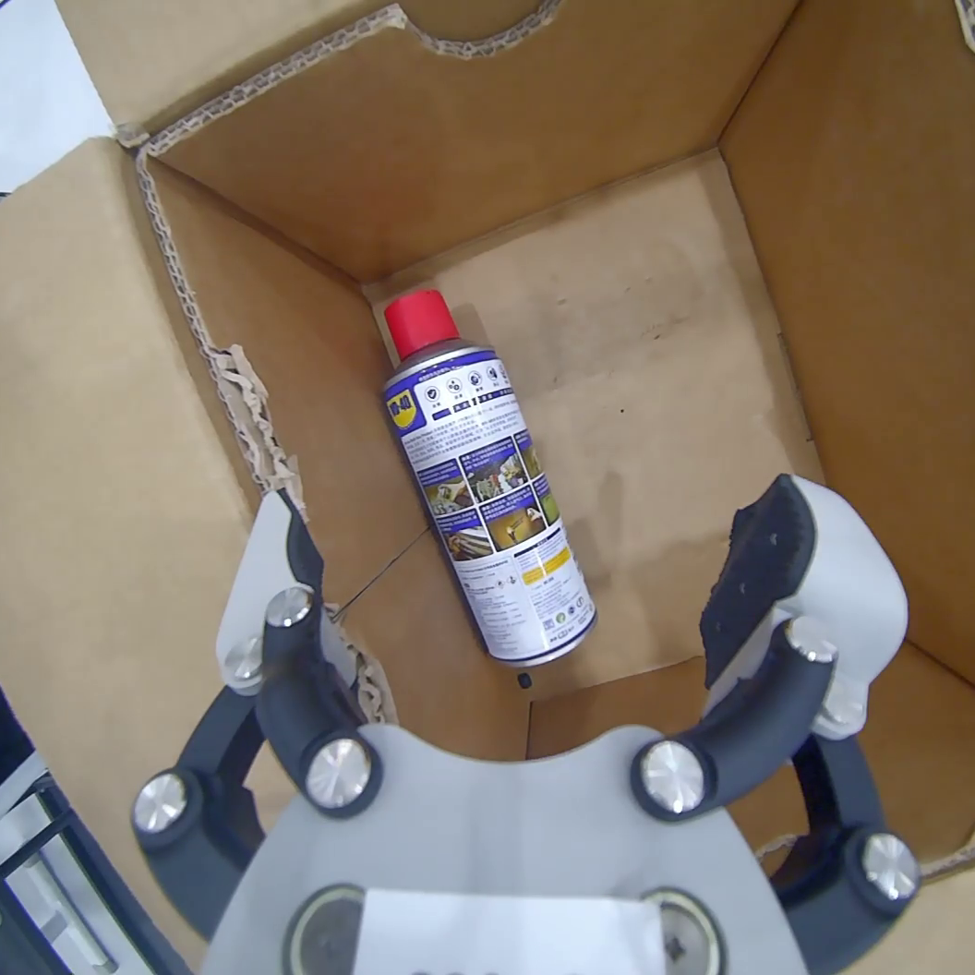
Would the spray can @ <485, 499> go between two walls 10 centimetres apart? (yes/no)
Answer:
yes
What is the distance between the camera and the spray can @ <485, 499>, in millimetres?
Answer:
206 millimetres
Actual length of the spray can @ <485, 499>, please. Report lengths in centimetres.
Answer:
19.2 centimetres
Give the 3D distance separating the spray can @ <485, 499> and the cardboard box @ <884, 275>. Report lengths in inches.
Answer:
7.3 inches
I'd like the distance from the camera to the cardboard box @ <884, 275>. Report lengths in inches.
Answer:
6.2 inches
